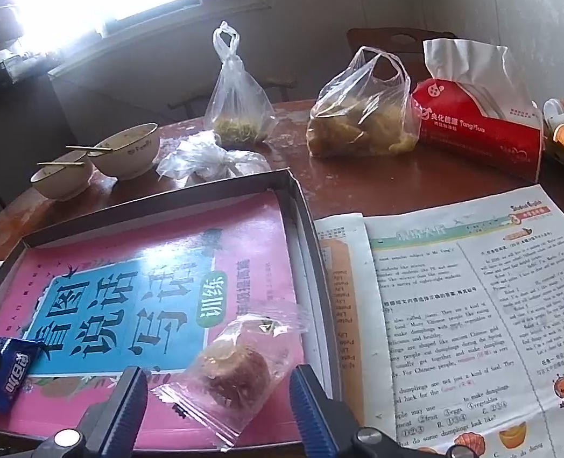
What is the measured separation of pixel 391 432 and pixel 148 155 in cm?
44.9

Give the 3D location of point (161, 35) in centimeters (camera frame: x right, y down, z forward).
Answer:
(-41.1, -77.3, 106.2)

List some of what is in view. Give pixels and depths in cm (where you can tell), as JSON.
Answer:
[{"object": "clear-bagged pastry", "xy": [235, 369]}, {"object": "red tissue pack", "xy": [482, 126], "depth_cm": 32.8}]

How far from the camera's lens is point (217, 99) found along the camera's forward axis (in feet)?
1.531

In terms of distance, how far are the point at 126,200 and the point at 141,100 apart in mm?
993

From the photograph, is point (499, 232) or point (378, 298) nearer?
point (378, 298)

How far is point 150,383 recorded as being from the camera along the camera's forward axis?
0.538ft

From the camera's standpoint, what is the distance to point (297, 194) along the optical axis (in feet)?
0.860

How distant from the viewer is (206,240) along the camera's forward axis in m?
0.269

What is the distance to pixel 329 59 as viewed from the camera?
46.12 inches

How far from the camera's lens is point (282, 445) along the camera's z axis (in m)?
0.105

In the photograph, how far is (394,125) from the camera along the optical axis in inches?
14.43

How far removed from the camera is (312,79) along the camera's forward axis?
1.209 metres

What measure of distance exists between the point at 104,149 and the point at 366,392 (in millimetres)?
432

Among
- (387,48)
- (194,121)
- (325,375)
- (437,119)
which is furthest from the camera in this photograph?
(387,48)

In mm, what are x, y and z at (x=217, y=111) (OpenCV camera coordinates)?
(-91, -182, 475)

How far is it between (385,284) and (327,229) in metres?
0.072

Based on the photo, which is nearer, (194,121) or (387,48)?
(194,121)
